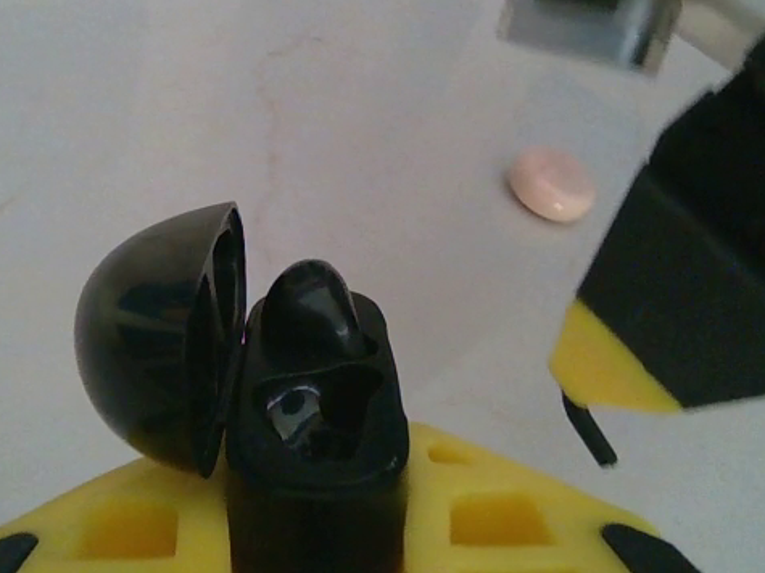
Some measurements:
Q: Can the hand, opened 4 inches, get around the small round pink disc?
A: Yes.
Q: Can you tell how far the small round pink disc is from the camera?
A: 13.6 inches.
